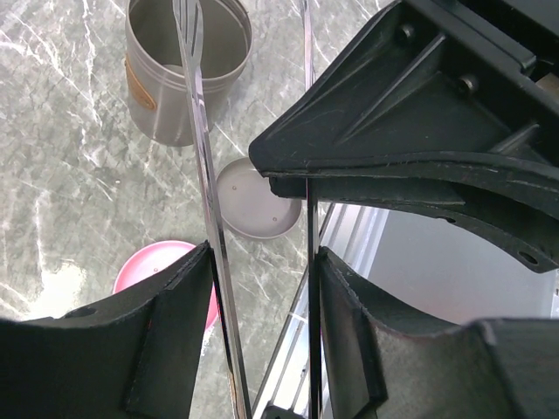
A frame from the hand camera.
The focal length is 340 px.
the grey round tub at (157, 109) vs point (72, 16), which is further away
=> The more distant is point (72, 16).
